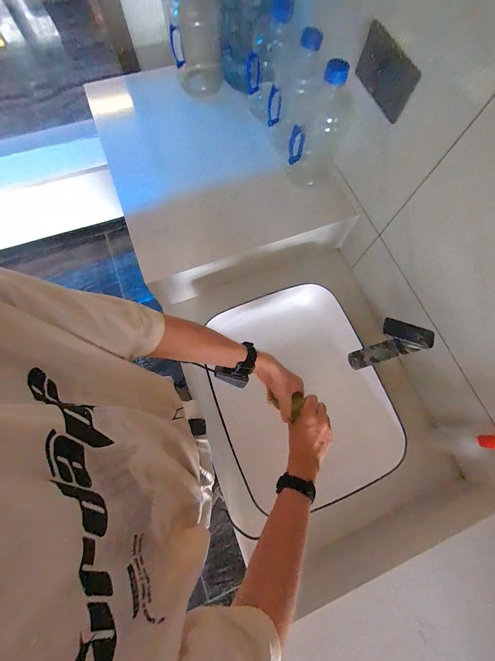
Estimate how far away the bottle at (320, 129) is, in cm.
66.9
